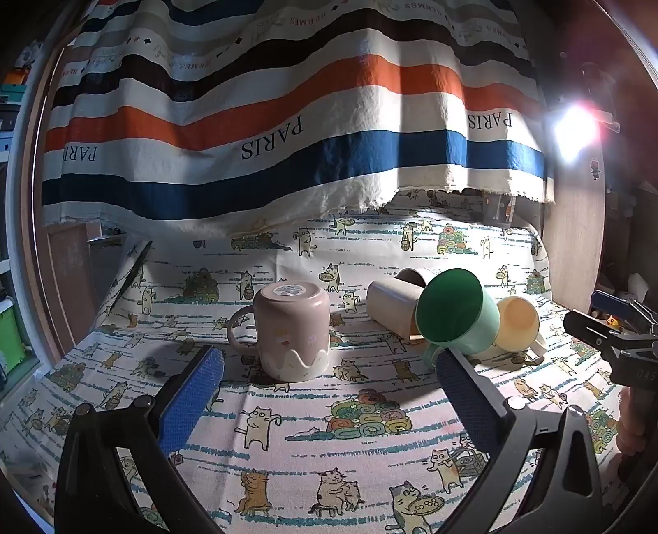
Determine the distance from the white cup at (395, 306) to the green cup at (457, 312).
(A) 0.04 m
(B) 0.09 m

B

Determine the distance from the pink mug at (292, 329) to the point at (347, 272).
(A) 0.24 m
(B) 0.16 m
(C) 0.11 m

A

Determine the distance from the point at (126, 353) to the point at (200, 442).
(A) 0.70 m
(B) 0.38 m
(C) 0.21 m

C

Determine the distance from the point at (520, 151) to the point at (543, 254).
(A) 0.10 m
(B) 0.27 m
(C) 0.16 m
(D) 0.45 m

B

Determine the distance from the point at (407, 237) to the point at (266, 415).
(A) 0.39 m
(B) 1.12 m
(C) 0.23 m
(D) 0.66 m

A

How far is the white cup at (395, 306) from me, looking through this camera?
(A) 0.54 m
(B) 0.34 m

B

